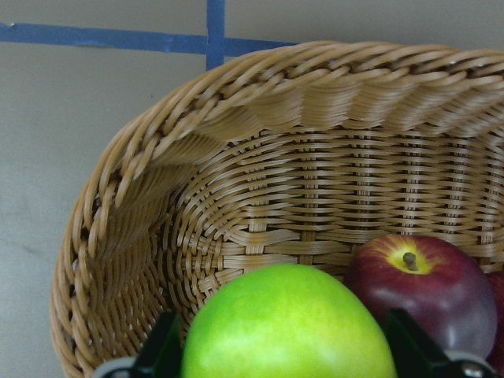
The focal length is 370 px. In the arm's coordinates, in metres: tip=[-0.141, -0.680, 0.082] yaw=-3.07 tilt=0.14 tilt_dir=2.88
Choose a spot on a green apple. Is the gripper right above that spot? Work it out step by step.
Green apple: at (286, 320)
Where the gripper would land: (258, 265)
Gap right in the image ~ -0.004 m
Gap up in the image ~ 0.016 m, ignoring height (the point only appears below the landing spot because of the viewpoint)
Image right, in the arm's axes = (cos(yaw), sin(yaw)) = (cos(-3.07), sin(-3.07)) = (-0.997, -0.072)
Image up, in the arm's axes = (-sin(yaw), cos(yaw)) = (0.072, -0.997)
Move = gap right * image right + gap up * image up = -0.004 * (-0.997, -0.072) + 0.016 * (0.072, -0.997) = (0.005, -0.016) m
Goal = tip + move = (-0.141, -0.680) + (0.005, -0.016) = (-0.136, -0.696) m
Distance to move = sqrt(0.005**2 + (-0.016)**2) = 0.017 m
Lined up (within 0.02 m)? 0.017 < 0.02, so yes
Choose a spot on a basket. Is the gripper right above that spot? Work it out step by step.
Basket: at (303, 151)
Where the gripper would land: (258, 265)
Gap right in the image ~ 0.028 m
Gap up in the image ~ 0.070 m
Image right, in the arm's axes = (cos(yaw), sin(yaw)) = (cos(-3.07), sin(-3.07)) = (-0.997, -0.072)
Image up, in the arm's axes = (-sin(yaw), cos(yaw)) = (0.072, -0.997)
Move = gap right * image right + gap up * image up = 0.028 * (-0.997, -0.072) + 0.070 * (0.072, -0.997) = (-0.023, -0.072) m
Goal = tip + move = (-0.141, -0.680) + (-0.023, -0.072) = (-0.164, -0.752) m
Distance to move = sqrt((-0.023)**2 + (-0.072)**2) = 0.076 m
Lined up (within 0.02 m)? 0.076 >= 0.02, so no
